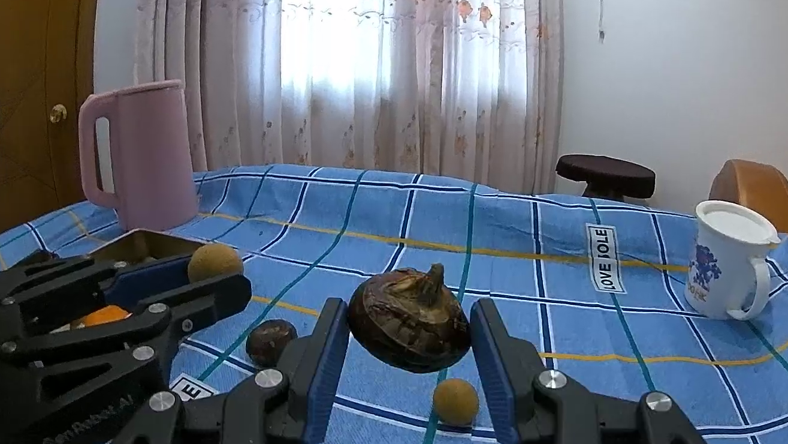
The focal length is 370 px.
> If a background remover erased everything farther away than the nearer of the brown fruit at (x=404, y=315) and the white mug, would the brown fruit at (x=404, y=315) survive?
Yes
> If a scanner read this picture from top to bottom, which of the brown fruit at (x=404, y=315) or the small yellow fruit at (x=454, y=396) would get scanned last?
The small yellow fruit
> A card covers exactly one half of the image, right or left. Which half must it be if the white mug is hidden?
Right
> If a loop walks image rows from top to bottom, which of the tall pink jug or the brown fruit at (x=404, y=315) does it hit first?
The tall pink jug
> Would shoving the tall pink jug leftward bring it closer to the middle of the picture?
No
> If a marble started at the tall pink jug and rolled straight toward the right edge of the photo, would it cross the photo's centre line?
Yes
